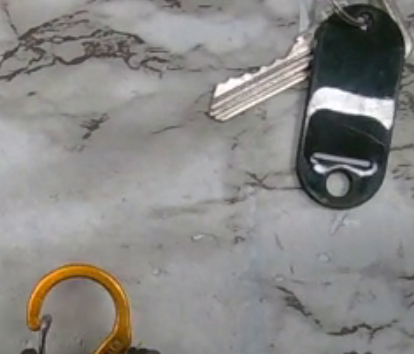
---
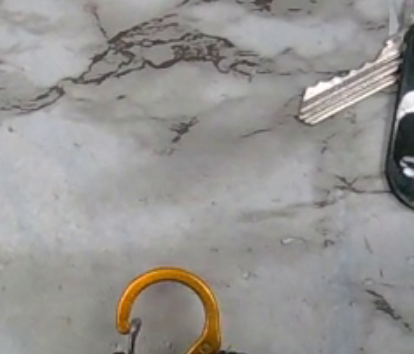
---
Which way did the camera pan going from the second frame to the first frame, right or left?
right
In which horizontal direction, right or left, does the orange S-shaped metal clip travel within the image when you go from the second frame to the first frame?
left
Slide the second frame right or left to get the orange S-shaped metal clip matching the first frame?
left
